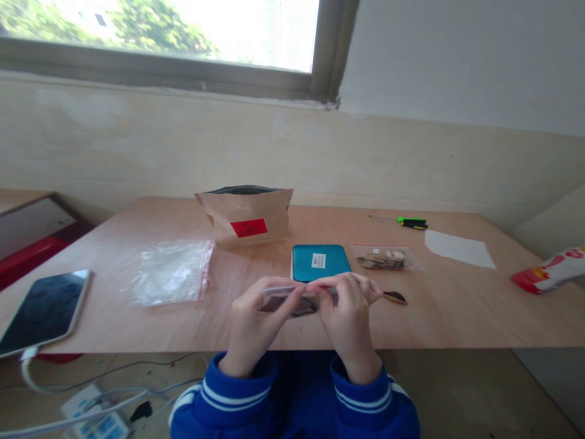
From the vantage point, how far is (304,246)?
479mm

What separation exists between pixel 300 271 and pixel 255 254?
13.7 cm

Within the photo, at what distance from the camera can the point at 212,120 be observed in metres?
0.52

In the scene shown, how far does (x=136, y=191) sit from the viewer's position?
70.0cm

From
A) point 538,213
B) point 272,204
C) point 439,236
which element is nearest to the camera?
point 272,204

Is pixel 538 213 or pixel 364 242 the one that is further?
pixel 538 213

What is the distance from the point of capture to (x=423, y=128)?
0.48 m

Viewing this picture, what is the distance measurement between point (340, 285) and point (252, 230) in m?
0.27

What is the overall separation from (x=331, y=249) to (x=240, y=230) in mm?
222

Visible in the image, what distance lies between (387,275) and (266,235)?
314 mm

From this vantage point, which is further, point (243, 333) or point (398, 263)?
point (398, 263)

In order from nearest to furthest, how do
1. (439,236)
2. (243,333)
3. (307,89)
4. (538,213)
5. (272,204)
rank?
(243,333)
(272,204)
(307,89)
(439,236)
(538,213)

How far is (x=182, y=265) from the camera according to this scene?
1.413ft

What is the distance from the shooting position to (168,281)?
1.312 feet

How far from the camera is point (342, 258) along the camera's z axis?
1.467 ft

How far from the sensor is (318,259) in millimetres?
442

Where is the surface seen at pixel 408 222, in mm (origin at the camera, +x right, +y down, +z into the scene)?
(389, 14, 611)

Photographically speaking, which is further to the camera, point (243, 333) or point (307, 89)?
point (307, 89)

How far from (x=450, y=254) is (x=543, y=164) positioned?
0.47 m

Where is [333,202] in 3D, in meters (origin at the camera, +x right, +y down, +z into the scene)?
(0.144, -0.081, 0.667)

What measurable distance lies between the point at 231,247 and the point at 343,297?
373mm

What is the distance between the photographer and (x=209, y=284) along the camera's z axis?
40.6cm

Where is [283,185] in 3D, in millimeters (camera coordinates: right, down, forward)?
(-25, -146, 627)
